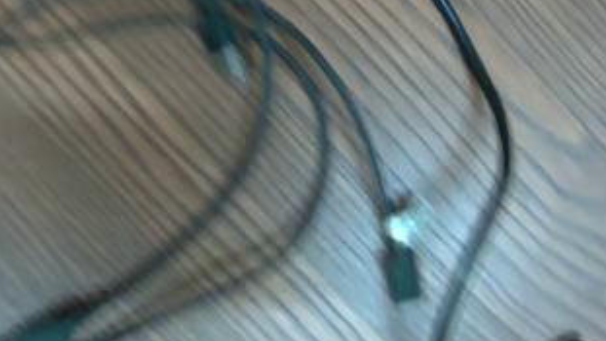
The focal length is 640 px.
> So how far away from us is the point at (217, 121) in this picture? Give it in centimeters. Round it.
26
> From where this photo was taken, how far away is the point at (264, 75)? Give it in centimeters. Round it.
26
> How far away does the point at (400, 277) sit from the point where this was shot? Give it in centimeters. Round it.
26
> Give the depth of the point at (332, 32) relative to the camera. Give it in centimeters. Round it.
26
